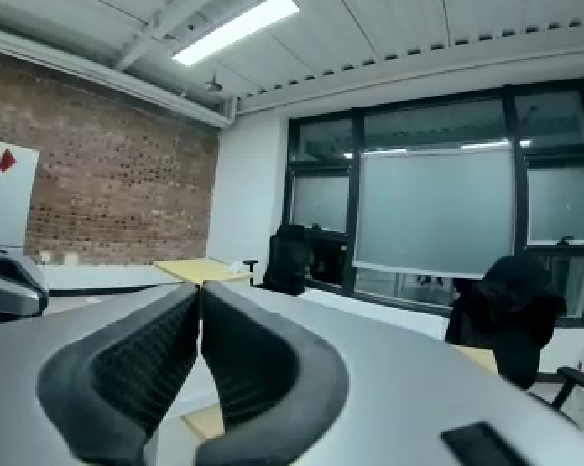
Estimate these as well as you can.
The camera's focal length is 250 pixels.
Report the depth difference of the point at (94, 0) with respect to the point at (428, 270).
-174 cm
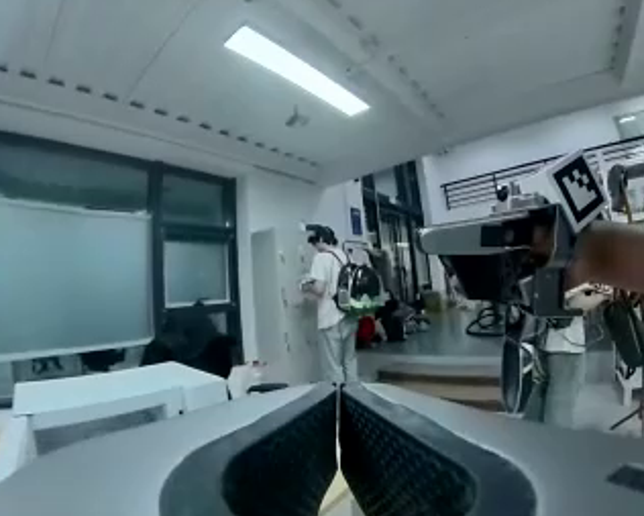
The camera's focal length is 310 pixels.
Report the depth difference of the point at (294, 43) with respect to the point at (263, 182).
-177 cm
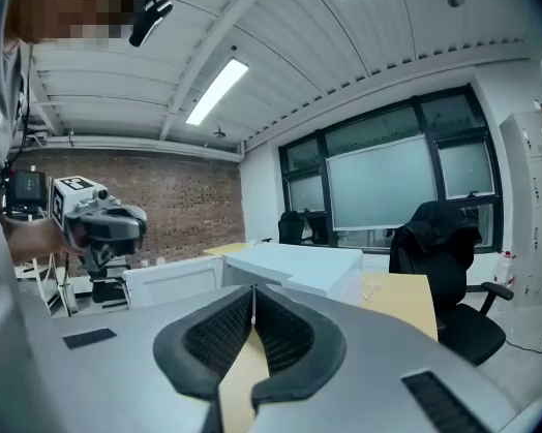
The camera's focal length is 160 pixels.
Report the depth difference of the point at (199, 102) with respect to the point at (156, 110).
-28 cm
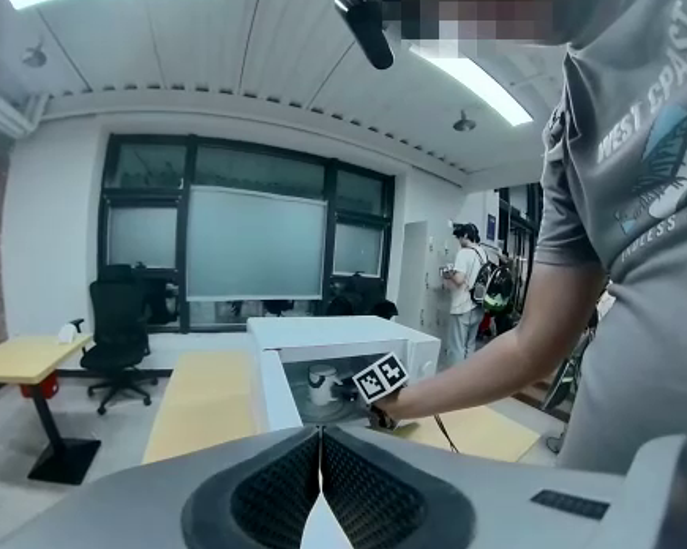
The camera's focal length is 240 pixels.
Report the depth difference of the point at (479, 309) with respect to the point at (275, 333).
195 cm
